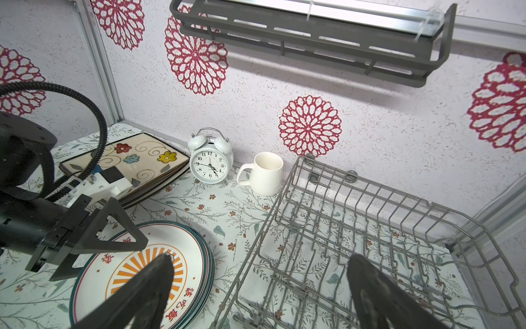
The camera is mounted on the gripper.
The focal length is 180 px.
Q1. Does reaching the clock near (x=211, y=150) mean moving the hand left or right?
(1) right (2) left
A1. 2

Q2. how far is the clock near (x=211, y=150) in front of gripper along the direction its pointing
(1) 75.7 cm (2) 35.7 cm
A2. 2

